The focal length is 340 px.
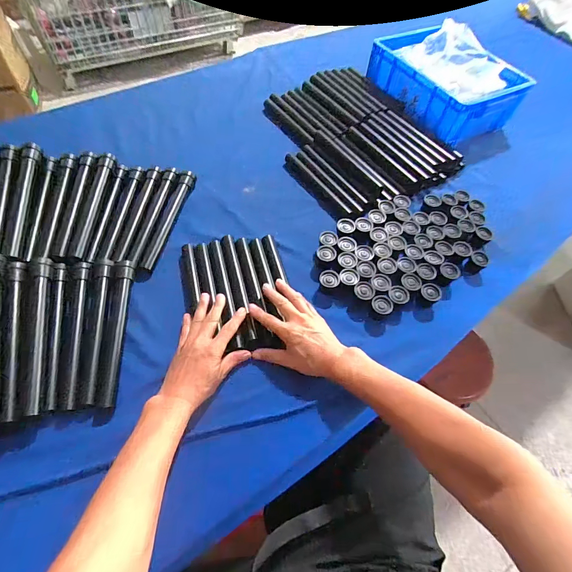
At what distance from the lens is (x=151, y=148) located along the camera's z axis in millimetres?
787

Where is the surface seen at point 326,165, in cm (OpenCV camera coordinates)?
(9.0, -26.6, 74.3)

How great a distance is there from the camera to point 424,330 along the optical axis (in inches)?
23.40

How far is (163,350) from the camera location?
52.7 centimetres

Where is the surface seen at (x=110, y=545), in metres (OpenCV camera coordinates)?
(-0.157, 0.232, 0.300)

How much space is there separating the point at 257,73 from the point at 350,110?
0.960 ft

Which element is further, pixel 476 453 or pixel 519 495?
pixel 476 453

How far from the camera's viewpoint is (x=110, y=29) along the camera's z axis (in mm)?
1796

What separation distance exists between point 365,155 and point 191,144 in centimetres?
41.5

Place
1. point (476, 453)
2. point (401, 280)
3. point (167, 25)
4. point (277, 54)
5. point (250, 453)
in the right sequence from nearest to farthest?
point (476, 453), point (250, 453), point (401, 280), point (277, 54), point (167, 25)

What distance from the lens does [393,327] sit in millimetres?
582

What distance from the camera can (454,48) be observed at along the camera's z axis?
865 mm

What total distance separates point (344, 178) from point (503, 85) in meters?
0.46

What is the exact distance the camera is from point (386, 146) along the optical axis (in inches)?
30.47

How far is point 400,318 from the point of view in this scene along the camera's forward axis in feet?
1.90

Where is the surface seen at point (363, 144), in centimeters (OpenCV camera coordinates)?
(18.0, -33.2, 78.7)

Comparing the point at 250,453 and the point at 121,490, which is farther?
the point at 250,453

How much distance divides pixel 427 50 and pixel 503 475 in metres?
0.96

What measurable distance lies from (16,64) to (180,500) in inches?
81.82

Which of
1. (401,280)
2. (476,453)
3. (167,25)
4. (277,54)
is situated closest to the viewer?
(476,453)

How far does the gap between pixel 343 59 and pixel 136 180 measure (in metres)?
0.66

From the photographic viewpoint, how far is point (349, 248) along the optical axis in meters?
0.62
